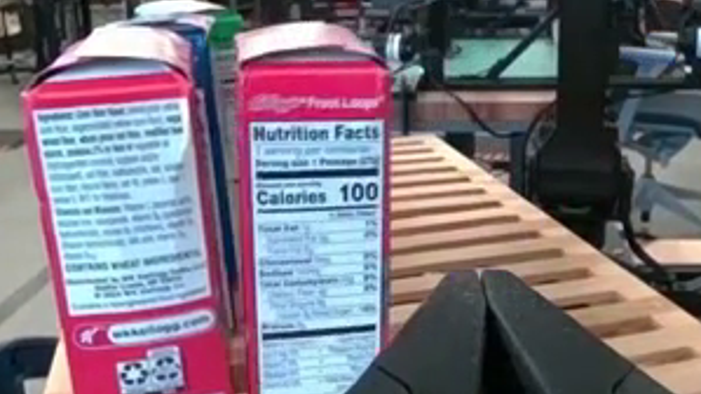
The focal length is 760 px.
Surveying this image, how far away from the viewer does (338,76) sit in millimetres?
199

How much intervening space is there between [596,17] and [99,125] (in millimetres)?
442

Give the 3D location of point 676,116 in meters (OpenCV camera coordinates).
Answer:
(1.282, -0.318, 2.875)

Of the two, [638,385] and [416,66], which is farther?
[416,66]

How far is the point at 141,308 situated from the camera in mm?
205

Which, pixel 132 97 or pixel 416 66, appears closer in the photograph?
pixel 132 97

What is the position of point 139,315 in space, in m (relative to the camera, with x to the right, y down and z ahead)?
(-0.055, 0.031, 0.206)

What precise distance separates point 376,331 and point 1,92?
245.98 inches

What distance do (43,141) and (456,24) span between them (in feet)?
6.25

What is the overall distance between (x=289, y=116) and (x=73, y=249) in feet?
0.21

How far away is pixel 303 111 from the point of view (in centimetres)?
20.2

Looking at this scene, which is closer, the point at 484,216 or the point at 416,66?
the point at 484,216

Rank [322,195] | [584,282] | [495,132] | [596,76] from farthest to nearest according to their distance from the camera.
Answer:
[495,132] → [596,76] → [584,282] → [322,195]

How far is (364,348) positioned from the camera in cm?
22.7

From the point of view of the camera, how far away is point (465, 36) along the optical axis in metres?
2.13

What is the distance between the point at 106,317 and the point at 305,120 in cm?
7.3

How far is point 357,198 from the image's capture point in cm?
21.2

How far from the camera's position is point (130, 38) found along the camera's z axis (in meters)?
0.21

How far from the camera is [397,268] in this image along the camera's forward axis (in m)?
0.37

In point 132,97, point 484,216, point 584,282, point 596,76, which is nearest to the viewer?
point 132,97

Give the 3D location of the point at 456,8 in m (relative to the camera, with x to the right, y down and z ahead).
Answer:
(0.270, -0.480, 1.904)

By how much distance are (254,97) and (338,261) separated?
0.05m

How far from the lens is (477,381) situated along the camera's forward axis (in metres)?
0.07
